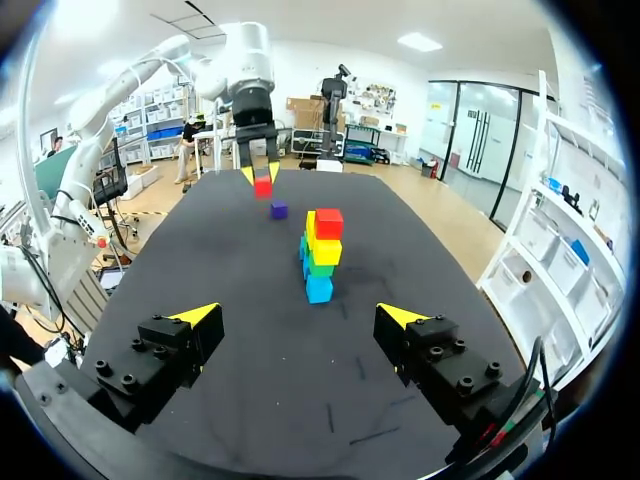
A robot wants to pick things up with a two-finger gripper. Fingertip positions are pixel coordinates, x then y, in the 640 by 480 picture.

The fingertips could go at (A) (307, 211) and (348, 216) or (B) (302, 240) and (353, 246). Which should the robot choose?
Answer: B

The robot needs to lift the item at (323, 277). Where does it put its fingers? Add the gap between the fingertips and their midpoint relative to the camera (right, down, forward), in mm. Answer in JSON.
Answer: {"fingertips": [[298, 233], [349, 230]], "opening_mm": 71, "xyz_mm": [26, 0, 282]}

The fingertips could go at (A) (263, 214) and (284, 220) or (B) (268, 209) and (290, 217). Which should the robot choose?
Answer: B

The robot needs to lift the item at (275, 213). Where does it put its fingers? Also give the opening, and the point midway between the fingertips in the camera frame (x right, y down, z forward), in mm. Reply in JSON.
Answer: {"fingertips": [[266, 213], [291, 213]], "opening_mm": 58, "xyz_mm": [-62, -44, 482]}

